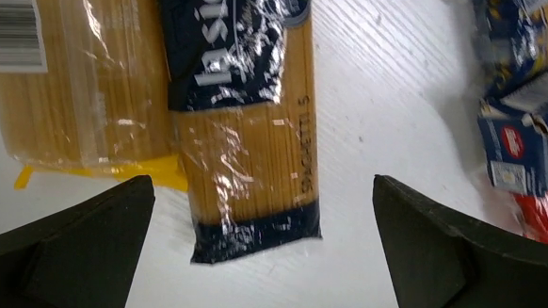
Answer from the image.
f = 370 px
Sideways direction to move the gripper toward the red logo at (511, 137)?
Right
i'm wondering: would 8 cm forward leave the fingertips short of the red logo?
Nope
